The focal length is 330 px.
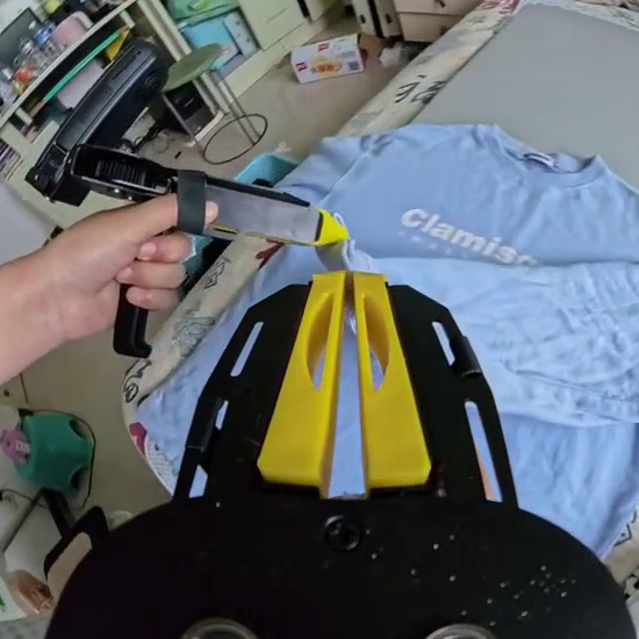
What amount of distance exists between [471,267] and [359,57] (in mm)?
1996

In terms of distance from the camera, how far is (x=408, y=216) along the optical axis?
53.8 centimetres

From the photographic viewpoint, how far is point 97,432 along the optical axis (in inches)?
62.39

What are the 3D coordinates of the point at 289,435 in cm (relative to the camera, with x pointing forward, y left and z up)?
(7.1, 0.7, -2.6)

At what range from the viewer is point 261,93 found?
2.065 m

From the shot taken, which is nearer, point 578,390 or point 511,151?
point 578,390

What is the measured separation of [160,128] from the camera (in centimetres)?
229.4

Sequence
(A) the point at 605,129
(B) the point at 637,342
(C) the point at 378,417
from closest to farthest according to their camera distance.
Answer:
(C) the point at 378,417
(B) the point at 637,342
(A) the point at 605,129

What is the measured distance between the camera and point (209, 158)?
1.959 m

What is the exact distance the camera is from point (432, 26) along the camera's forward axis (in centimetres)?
134.5

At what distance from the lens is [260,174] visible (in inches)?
49.96

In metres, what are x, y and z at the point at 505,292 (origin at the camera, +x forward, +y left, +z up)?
(0.422, -0.267, 0.035)

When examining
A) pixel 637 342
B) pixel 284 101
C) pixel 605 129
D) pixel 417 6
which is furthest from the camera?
pixel 284 101

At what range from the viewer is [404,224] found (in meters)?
0.534

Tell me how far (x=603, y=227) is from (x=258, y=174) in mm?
1219

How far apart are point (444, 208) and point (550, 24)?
0.981m

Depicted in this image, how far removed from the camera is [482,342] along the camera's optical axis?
41.2 centimetres

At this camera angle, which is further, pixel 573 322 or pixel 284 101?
pixel 284 101

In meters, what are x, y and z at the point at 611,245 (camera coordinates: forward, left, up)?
(0.384, -0.469, 0.107)

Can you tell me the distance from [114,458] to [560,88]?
2.328 meters

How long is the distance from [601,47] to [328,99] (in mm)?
1589

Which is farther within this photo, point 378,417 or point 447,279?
point 447,279

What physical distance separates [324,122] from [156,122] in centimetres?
161.3
